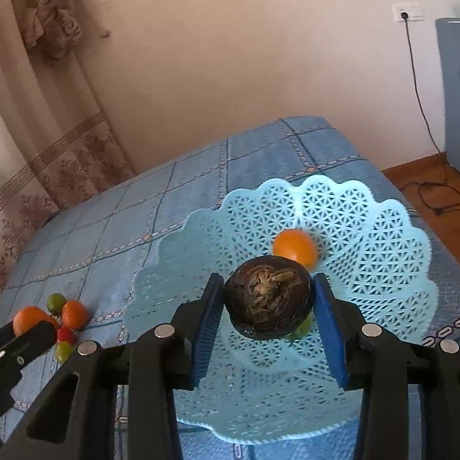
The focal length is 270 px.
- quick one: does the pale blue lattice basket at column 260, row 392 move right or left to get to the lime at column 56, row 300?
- Left.
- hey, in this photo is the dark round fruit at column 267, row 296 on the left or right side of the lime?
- Right.
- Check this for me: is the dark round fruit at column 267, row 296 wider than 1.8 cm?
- Yes.
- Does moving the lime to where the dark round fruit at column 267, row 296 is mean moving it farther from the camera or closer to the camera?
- Closer.
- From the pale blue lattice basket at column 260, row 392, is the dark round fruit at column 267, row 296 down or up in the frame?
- Up.
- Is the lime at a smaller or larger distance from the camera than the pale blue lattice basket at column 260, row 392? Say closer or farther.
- Farther.
